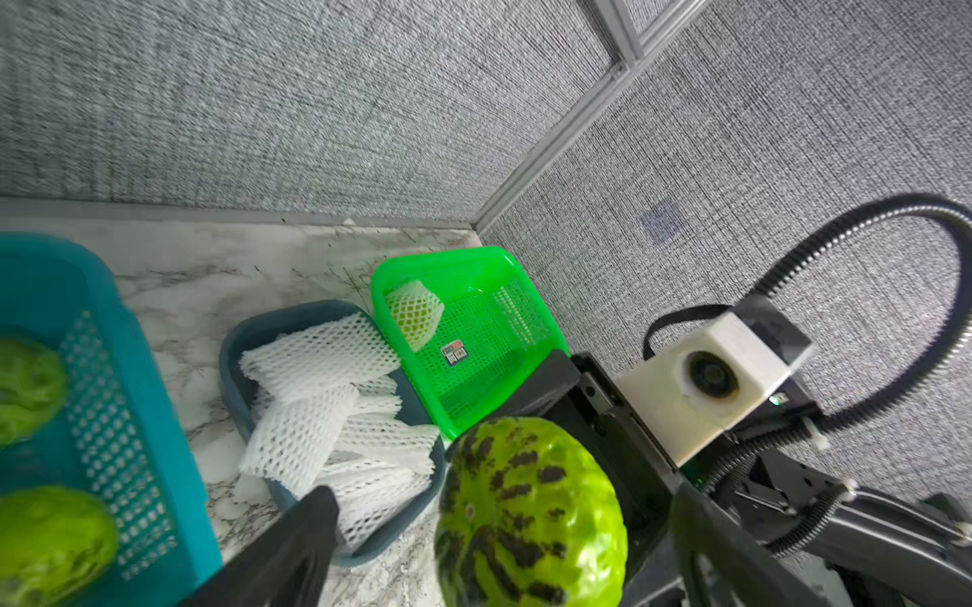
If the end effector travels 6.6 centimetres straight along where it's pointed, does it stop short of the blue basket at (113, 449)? yep
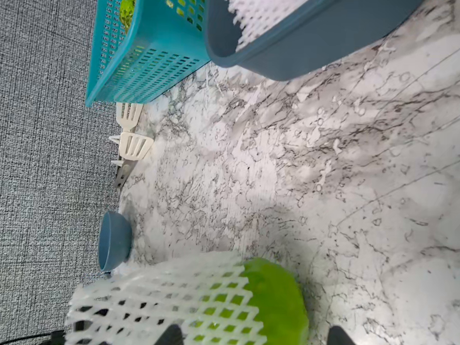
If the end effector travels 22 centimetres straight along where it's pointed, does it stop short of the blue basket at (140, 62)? yep
